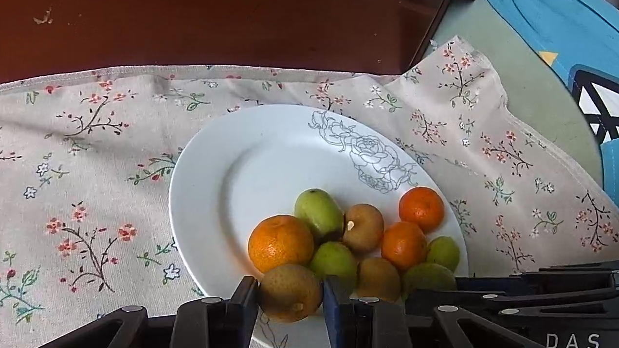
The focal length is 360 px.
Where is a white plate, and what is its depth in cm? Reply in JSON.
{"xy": [215, 183], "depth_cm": 21.8}
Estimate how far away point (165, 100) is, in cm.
25.0
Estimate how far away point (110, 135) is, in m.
0.226
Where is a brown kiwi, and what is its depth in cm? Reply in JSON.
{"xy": [290, 292], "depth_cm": 15.3}
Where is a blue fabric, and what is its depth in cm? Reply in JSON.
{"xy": [560, 22], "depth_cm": 23.9}
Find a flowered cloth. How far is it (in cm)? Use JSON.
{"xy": [25, 178], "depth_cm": 18.4}
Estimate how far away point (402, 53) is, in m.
0.365
